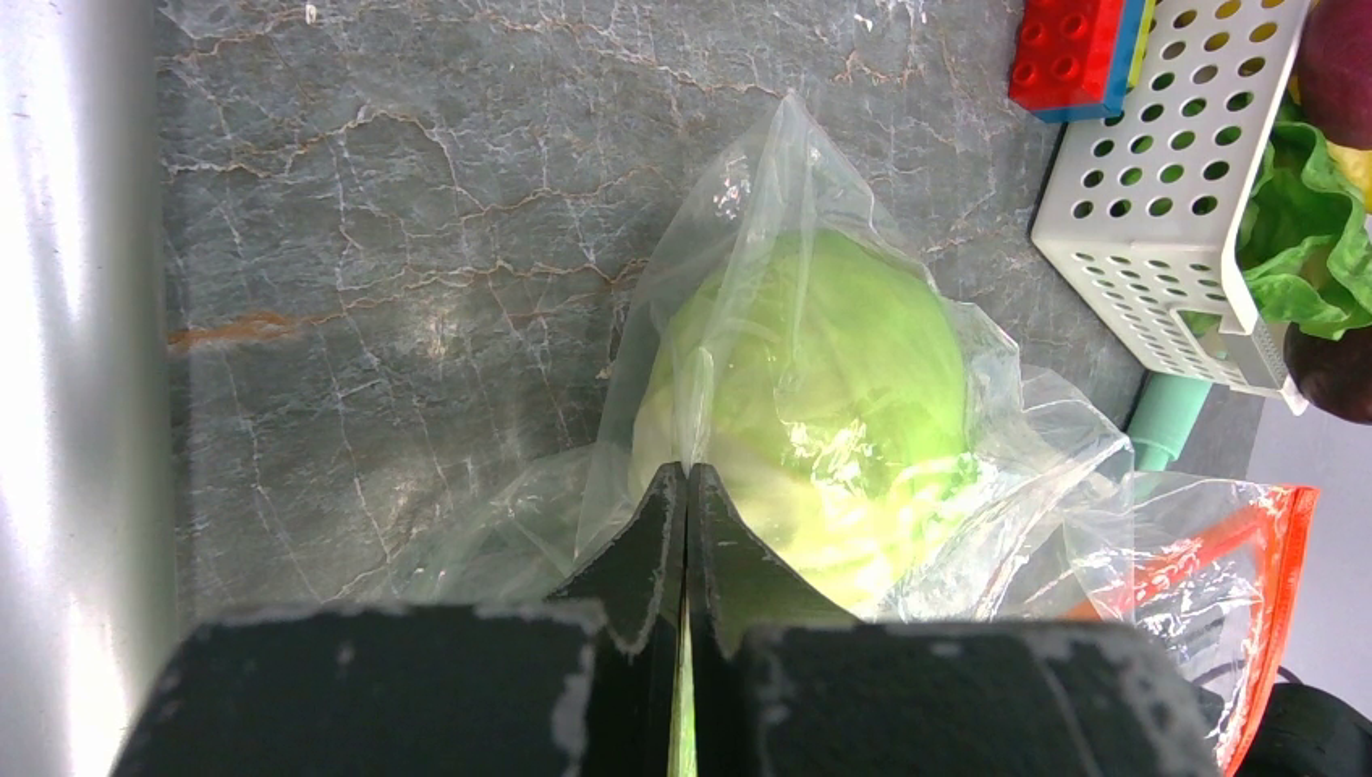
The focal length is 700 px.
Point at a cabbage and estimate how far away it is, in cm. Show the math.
Pixel: (808, 384)
Endpoints: (668, 324), (958, 484)
Span in pixels = √((958 − 668)² + (484 − 324)²) = 331 px
Real span ≈ 8.0 cm
Depth = focal length × real span / span in pixels = 700 × 8.0 / 331 = 16.9 cm
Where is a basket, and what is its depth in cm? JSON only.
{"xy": [1156, 170], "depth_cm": 28.7}
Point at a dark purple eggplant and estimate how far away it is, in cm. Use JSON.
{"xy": [1327, 363], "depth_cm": 34.2}
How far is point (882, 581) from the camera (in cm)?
16.1
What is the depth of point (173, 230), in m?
0.134
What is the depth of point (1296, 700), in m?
0.450
